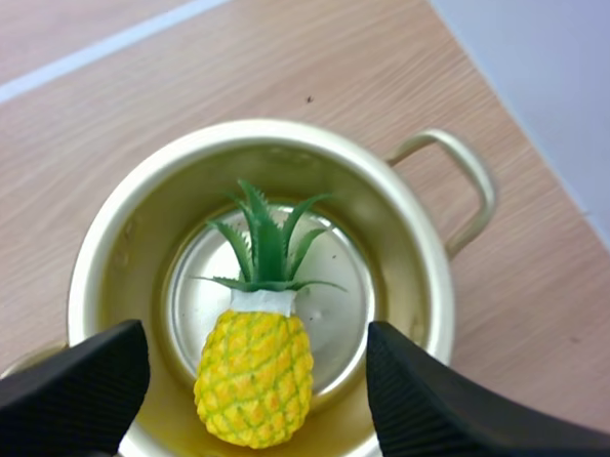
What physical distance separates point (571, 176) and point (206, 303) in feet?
0.794

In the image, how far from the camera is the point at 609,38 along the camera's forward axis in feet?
0.894

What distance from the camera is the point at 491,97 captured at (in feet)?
0.889

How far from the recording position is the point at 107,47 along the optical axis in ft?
0.915

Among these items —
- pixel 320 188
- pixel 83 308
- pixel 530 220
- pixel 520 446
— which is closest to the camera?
pixel 520 446

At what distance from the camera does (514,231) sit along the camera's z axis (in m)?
0.250

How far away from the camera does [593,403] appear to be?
0.744 ft

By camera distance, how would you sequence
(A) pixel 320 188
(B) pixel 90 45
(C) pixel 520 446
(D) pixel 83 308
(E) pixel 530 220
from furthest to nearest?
1. (B) pixel 90 45
2. (E) pixel 530 220
3. (A) pixel 320 188
4. (D) pixel 83 308
5. (C) pixel 520 446

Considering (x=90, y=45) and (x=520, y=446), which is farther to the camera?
(x=90, y=45)

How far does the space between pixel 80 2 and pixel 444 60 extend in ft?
0.874

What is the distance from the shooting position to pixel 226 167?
0.662 ft

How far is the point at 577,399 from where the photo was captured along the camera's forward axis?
0.227 metres

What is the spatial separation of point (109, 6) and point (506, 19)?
28.3cm

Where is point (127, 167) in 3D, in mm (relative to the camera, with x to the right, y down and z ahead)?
(-116, -40, 259)

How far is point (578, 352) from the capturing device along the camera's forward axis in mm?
233

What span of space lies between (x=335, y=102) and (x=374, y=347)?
0.201 meters

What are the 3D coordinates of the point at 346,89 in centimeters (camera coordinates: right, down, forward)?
(2.8, -9.5, 27.3)

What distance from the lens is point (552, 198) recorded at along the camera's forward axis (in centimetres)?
25.5

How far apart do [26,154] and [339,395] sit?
0.251 meters

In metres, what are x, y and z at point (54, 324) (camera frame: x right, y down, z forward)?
(-0.150, 0.058, 0.235)

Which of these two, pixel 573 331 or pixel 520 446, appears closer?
pixel 520 446

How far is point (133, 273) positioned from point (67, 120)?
0.138 metres

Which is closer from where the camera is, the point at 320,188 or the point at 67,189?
the point at 320,188
